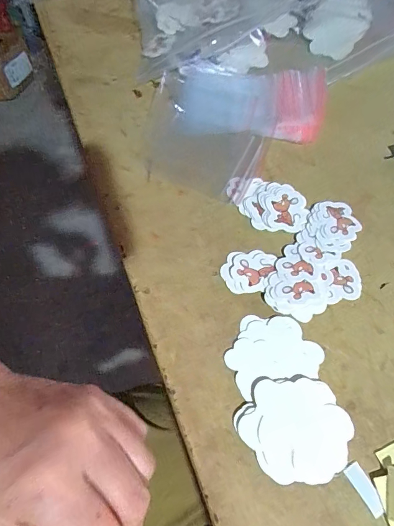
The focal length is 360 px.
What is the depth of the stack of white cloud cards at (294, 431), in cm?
23.1
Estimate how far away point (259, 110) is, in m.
0.359
